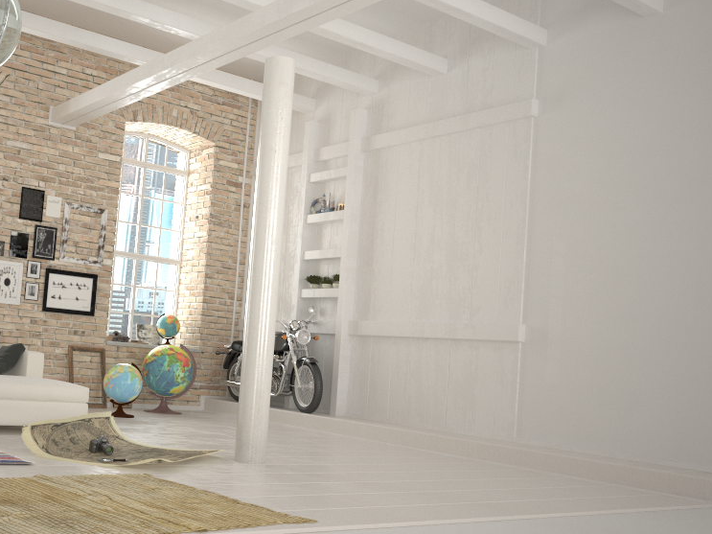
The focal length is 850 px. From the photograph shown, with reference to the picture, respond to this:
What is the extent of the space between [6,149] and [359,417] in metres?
5.29

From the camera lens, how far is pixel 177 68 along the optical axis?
811 centimetres

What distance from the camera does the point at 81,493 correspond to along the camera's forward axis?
4255 mm

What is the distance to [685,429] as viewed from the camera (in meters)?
7.55

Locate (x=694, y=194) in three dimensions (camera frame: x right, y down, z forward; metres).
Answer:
(2.76, -0.60, 7.78)

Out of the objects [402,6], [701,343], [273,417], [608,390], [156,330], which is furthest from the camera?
[156,330]

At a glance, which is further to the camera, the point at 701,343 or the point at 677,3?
the point at 677,3

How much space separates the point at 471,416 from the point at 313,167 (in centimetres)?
401

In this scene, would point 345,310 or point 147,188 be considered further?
point 147,188

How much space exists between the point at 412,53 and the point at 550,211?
231 cm

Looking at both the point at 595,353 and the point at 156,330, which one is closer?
the point at 595,353

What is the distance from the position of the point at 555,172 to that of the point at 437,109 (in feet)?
5.78

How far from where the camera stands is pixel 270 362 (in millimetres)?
6420

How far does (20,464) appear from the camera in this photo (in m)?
5.05

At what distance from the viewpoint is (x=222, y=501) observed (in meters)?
4.50

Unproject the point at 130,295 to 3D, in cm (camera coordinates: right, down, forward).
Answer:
(-312, 39, 1163)

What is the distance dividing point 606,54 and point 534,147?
41.1 inches

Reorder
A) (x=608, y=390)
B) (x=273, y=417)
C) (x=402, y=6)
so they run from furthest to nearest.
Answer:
(x=273, y=417), (x=402, y=6), (x=608, y=390)

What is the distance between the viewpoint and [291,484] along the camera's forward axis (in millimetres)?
5439

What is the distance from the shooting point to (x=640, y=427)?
308 inches

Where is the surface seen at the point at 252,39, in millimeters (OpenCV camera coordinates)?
(-886, -1944, 7352)

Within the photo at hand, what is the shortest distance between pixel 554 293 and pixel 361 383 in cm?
267

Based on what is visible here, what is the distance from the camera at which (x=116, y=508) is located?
156 inches
